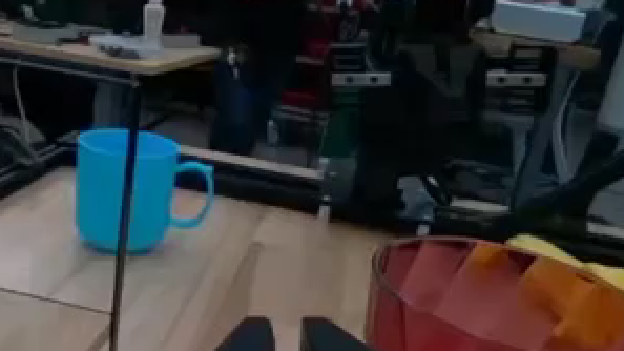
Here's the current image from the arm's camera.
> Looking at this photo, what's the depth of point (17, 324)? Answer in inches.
13.7 inches
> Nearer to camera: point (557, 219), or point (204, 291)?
Point (204, 291)
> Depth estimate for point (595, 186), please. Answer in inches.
30.2 inches
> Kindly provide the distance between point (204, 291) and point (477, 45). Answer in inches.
11.5 inches
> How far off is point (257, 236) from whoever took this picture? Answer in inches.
26.2 inches
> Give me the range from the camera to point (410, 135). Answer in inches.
29.0 inches
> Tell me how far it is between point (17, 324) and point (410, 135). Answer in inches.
19.0 inches
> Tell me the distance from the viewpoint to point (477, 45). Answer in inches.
22.5 inches
